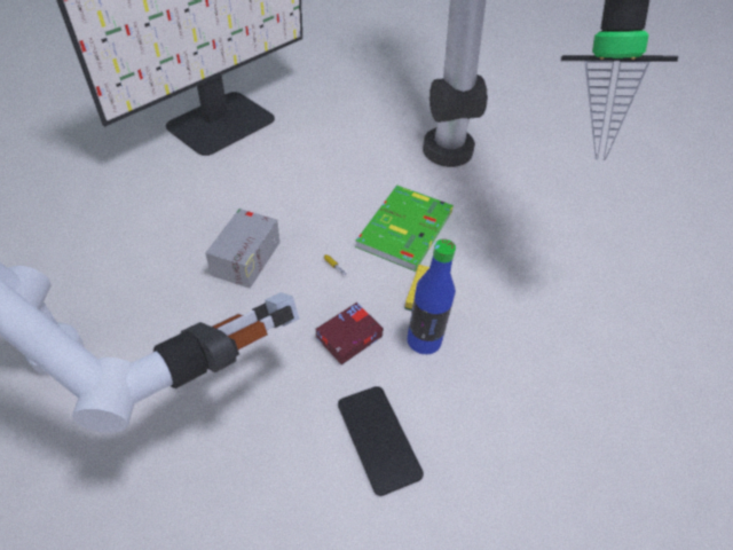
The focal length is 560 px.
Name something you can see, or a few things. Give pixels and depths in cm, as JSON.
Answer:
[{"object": "book", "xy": [404, 227], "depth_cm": 109.5}, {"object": "monitor", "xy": [179, 57], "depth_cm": 113.9}, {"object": "box", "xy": [348, 332], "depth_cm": 91.6}]

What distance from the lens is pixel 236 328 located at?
78.5cm

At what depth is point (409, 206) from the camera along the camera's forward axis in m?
1.135

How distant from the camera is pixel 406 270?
1047 millimetres

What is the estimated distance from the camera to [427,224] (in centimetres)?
110.4

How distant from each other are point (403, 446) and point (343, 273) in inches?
13.55

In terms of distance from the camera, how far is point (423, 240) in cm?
107.5

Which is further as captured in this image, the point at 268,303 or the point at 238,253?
the point at 238,253

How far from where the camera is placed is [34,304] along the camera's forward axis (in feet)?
2.523

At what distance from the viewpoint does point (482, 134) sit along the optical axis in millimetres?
1340

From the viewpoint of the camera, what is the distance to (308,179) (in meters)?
1.207

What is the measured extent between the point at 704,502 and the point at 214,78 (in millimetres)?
1206

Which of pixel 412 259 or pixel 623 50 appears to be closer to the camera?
pixel 623 50

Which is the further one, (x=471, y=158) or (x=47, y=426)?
(x=471, y=158)

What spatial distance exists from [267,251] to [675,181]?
0.914 metres

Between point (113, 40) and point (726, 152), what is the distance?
136.2 cm

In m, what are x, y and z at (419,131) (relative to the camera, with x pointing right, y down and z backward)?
(0.128, -0.345, -1.339)

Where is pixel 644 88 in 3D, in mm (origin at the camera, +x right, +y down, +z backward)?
(741, -497, -1505)
